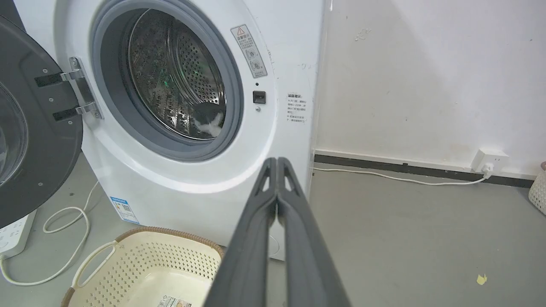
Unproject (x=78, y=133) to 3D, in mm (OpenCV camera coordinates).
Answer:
(-442, -40, 461)

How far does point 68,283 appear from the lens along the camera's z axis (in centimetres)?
54.6

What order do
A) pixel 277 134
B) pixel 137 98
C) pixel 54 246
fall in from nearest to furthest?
1. pixel 277 134
2. pixel 137 98
3. pixel 54 246

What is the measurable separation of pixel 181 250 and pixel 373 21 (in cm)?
91.0

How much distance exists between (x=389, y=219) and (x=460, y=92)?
51.7 centimetres

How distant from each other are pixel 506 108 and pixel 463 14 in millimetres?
375

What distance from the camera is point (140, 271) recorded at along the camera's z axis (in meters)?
0.550

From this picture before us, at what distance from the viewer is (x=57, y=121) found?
0.425m

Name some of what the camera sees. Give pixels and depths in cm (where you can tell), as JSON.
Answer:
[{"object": "power strip", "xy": [13, 234]}, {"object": "socket", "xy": [491, 160], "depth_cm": 77.1}, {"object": "plush laundry", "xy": [207, 121], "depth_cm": 54.0}]

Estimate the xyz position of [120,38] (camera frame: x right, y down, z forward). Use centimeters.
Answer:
(-32.1, -23.9, 42.9)

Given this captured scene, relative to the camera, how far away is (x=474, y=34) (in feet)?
2.057

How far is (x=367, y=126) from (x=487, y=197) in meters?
0.532

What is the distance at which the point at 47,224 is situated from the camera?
0.724 metres

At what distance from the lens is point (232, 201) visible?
1.616 ft

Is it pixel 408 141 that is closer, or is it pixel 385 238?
pixel 385 238

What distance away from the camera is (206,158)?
0.474 meters

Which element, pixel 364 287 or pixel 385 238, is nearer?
pixel 364 287

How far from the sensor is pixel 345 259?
1.985ft
